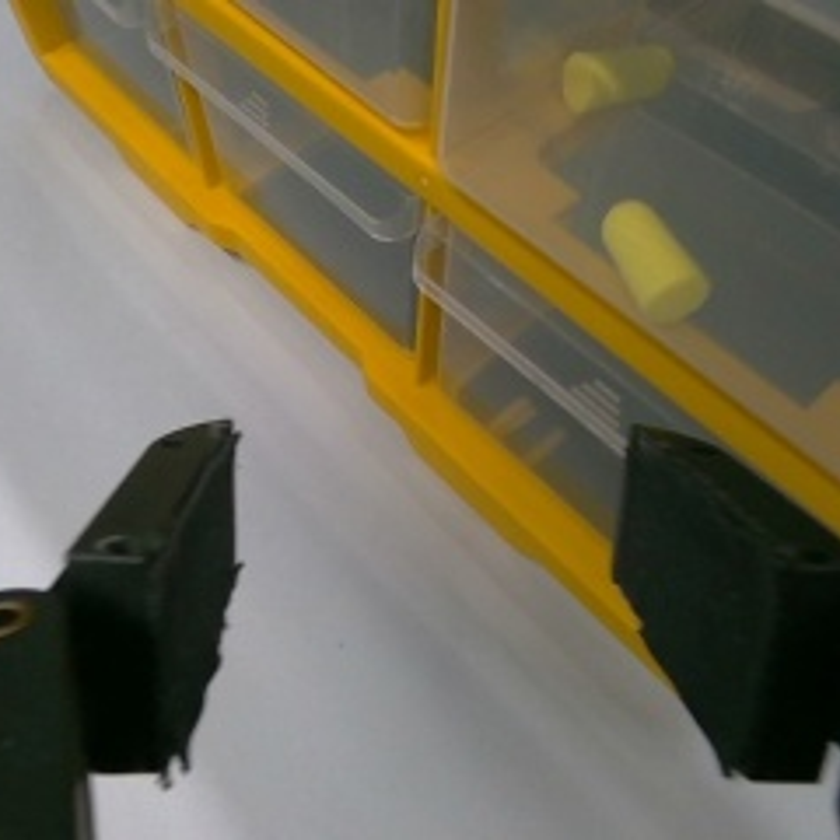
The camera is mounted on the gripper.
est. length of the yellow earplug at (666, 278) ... 0.02 meters
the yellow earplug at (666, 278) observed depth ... 0.13 meters
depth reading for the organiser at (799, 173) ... 0.10 meters
